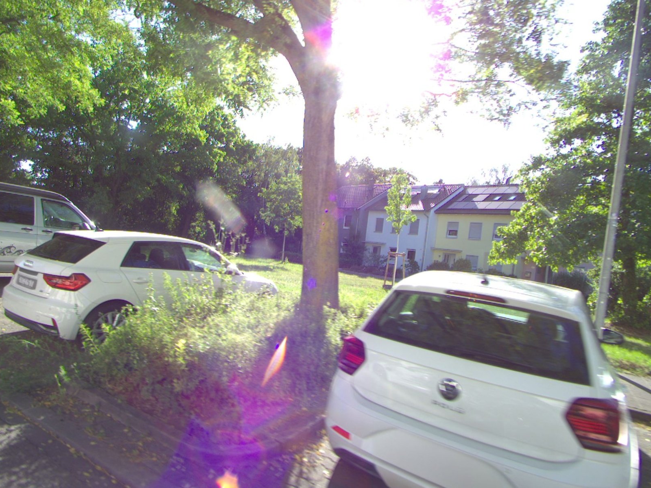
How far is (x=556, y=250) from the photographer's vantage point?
41.2ft

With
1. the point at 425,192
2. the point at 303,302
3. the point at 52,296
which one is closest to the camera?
the point at 52,296

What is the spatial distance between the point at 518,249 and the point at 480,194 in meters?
24.4

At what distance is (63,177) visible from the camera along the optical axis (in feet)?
113

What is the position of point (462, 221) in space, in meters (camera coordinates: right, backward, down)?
(12.15, -36.18, -1.91)

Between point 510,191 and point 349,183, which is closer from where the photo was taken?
point 510,191

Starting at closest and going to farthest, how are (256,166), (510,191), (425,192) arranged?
(510,191) → (425,192) → (256,166)

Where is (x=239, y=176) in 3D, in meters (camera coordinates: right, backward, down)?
(-8.94, -41.66, -6.74)

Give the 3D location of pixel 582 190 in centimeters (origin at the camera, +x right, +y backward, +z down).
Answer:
(870, -1402, -172)

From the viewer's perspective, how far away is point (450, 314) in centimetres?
259

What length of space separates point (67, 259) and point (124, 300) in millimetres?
737

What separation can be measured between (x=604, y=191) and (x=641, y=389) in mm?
10064

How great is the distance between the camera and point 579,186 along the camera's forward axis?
14184 millimetres

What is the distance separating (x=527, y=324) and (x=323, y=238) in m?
3.17

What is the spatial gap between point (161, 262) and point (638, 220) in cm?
1341

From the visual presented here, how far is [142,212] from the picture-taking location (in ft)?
148

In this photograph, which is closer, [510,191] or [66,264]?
[66,264]

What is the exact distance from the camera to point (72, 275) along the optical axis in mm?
4220

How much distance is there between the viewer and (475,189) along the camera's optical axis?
39794mm

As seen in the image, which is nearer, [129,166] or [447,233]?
[129,166]

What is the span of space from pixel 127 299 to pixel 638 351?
9906 mm

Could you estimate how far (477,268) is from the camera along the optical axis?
34801 mm

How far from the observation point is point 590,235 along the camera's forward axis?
12.3 metres
